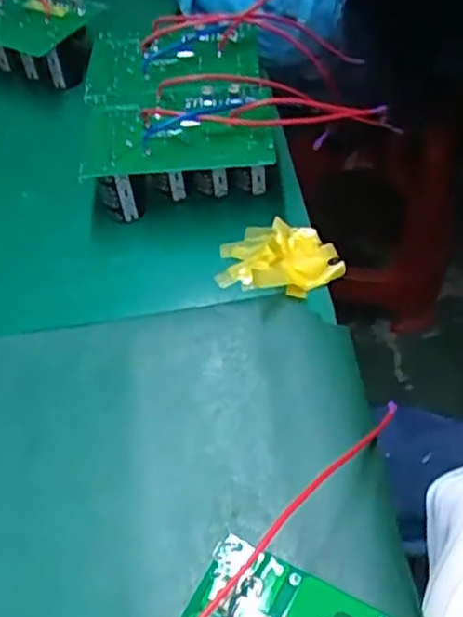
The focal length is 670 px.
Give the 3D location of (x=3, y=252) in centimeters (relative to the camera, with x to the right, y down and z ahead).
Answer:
(-19.3, -4.8, 57.8)

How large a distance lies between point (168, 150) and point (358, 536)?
33.1 cm

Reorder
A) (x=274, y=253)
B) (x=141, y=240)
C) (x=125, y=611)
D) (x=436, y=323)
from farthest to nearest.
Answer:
(x=436, y=323), (x=141, y=240), (x=274, y=253), (x=125, y=611)

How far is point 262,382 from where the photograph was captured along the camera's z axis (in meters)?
0.472

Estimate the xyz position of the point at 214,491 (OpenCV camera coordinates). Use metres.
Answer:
(-0.011, 0.115, 0.421)

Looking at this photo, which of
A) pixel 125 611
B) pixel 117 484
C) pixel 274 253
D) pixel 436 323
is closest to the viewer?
pixel 125 611

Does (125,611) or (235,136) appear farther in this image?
(235,136)

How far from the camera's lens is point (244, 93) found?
1.924 ft

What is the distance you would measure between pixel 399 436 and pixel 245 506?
22.4 centimetres

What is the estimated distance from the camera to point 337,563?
391mm

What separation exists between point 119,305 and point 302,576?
0.888ft

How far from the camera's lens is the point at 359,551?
0.394m

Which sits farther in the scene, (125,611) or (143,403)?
(143,403)

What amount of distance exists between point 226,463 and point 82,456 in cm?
9.3

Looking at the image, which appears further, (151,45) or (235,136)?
(151,45)

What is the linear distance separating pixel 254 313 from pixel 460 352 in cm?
90.9

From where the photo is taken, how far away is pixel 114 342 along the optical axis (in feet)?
1.650

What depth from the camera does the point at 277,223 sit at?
53.9cm

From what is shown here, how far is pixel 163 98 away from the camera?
592 millimetres

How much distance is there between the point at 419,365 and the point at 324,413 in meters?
0.891

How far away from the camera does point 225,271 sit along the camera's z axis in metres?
0.541

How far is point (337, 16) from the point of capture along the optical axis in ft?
2.186

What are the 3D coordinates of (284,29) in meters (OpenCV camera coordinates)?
(0.049, -0.261, 0.628)
